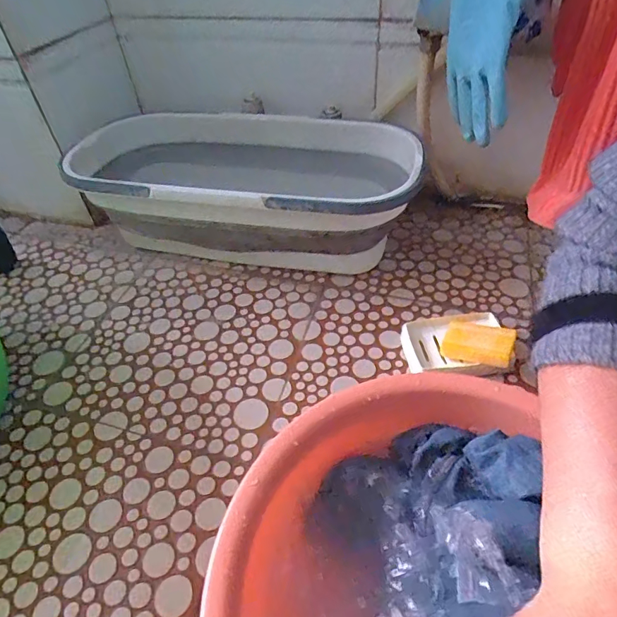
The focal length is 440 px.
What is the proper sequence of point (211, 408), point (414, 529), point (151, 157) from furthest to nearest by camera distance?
point (151, 157)
point (211, 408)
point (414, 529)

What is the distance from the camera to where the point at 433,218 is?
799 mm

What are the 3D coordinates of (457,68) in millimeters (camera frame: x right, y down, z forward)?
(170, -274, 503)

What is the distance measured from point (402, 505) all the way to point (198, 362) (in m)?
0.327

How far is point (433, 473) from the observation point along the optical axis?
1.303 ft

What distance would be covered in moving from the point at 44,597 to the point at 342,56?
86.0 cm

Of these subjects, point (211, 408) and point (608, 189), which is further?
point (211, 408)

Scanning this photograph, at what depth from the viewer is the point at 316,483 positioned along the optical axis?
15.34 inches

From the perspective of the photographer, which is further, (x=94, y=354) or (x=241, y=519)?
(x=94, y=354)

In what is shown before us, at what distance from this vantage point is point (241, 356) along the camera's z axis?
598 mm

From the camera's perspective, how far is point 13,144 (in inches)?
31.21

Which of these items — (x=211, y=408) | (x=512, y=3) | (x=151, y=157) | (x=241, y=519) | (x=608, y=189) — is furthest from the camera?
(x=151, y=157)

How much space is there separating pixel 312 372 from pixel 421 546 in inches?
10.00

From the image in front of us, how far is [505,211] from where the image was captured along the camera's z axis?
2.628 feet

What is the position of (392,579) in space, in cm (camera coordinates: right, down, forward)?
(6.8, 21.7, 35.4)

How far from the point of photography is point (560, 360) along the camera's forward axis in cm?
27.0

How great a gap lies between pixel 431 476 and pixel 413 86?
62.5 centimetres

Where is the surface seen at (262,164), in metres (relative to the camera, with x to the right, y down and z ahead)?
(-0.081, -0.251, 0.772)

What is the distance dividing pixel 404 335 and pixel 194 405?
0.934ft

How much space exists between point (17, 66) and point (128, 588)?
66.5 centimetres

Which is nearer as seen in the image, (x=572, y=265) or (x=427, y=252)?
(x=572, y=265)

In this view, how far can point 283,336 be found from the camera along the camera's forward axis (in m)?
0.622

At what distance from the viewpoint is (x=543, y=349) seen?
0.936ft
